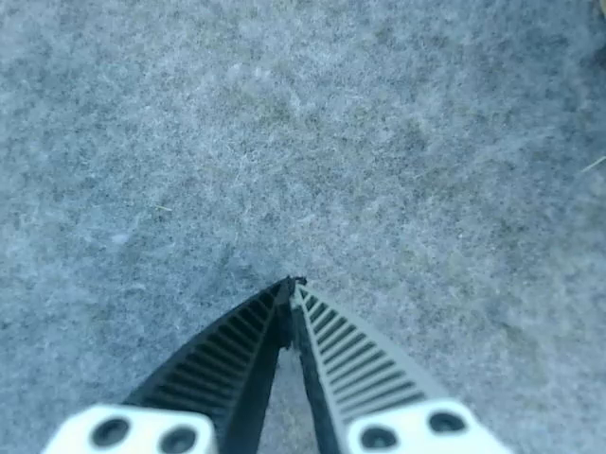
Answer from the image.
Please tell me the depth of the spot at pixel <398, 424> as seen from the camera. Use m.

0.070 metres from the camera.

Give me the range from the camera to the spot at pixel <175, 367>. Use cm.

9.0 centimetres from the camera.

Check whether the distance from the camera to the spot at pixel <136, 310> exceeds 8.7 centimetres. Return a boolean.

True

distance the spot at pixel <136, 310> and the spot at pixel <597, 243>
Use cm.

Straight line: 14.4 centimetres.

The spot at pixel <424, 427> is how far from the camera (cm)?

Estimated at 6.9 centimetres.

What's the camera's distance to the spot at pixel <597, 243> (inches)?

5.0 inches.

